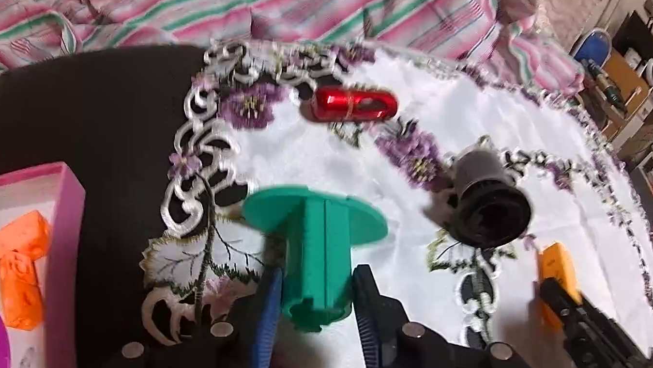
Question: I'm wondering whether the red metallic capsule is less wide than 0.011 m. Format: JSON
Answer: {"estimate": false}

Question: Which is nearer to the camera, would you say: the red metallic capsule or the black cylindrical filter? Format: JSON
Answer: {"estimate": "black cylindrical filter"}

Question: Please estimate how far the red metallic capsule at [352, 104] lies from the pink tray at [67, 224]. Measure in metres. Format: JSON
Answer: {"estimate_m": 0.207}

